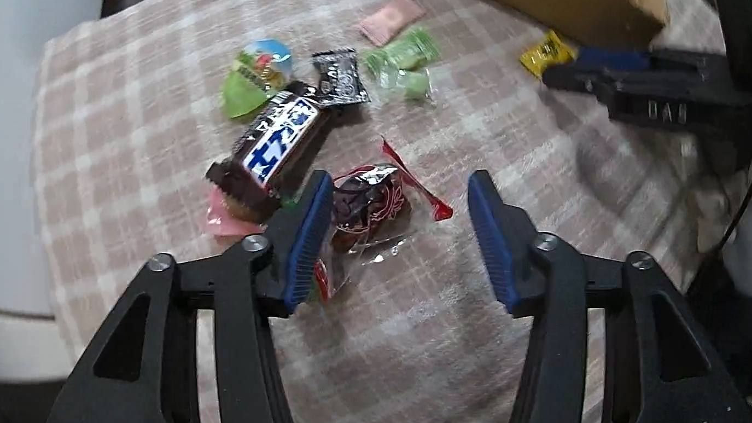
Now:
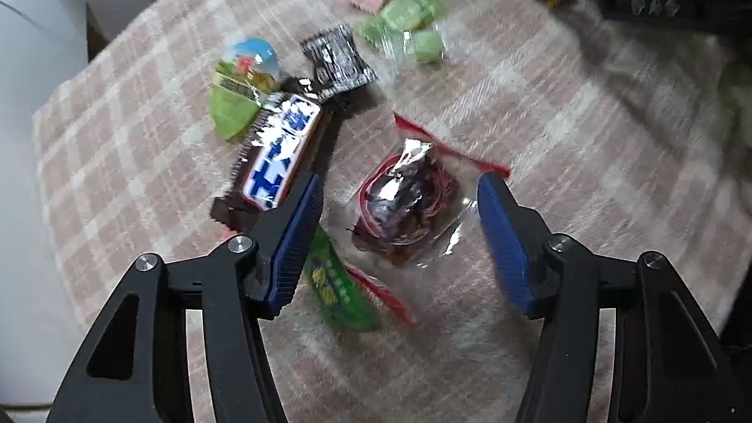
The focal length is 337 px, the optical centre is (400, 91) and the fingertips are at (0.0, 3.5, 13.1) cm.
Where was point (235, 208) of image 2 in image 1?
[230, 174]
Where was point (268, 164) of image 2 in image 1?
[267, 147]
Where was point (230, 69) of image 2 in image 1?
[249, 61]
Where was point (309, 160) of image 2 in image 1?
[300, 151]
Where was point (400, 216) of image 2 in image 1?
[351, 211]
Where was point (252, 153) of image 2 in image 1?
[256, 135]
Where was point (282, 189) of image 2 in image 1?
[275, 168]
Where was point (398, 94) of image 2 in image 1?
[383, 119]
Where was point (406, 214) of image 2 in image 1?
[356, 212]
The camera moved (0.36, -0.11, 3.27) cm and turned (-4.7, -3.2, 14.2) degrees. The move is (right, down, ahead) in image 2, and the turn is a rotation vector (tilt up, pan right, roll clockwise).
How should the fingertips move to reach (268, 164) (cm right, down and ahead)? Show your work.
Same point in image 1: (267, 147)
Lens distortion: small
Without the rotation = (267, 147) rotated by (4.7, 3.2, -14.2) degrees = (304, 146)
Parallax in x = 304 - 268 = 36 px
Pixels from centre = 304 - 400 = -96 px
Depth = (focal length * move right - pixels from centre * move ahead) / parallax = (337 * 0.36 - (-96) * 3.27) / 36 = (121.32 - (-313.92)) / 36 = 435.24 / 36 = 12.1 cm
Right of the camera ~ -5.1 cm
Down from the camera ~ 2.9 cm
Offset = (right, down, depth) - fingertips = (-5.1, 2.9, 12.1) - (0.0, 3.5, 13.1) = (-5.1, -0.6, -1.0) cm
If I closed now, would that point be between the fingertips? no
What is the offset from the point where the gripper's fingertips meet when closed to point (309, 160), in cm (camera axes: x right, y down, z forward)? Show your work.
Same point in image 1: (300, 151)
Lens distortion: small
Without the rotation = (300, 151) rotated by (4.7, 3.2, -14.2) degrees = (335, 142)
Parallax in x = 335 - 309 = 26 px
Pixels from centre = 335 - 400 = -65 px
Depth = (focal length * move right - pixels from centre * move ahead) / parallax = (337 * 0.36 - (-65) * 3.27) / 26 = (121.32 - (-212.55)) / 26 = 333.87 / 26 = 12.8 cm
Right of the camera ~ -3.6 cm
Down from the camera ~ 2.7 cm
Offset = (right, down, depth) - fingertips = (-3.6, 2.7, 12.8) - (0.0, 3.5, 13.1) = (-3.6, -0.8, -0.3) cm
If I closed now, would that point be between the fingertips? maybe
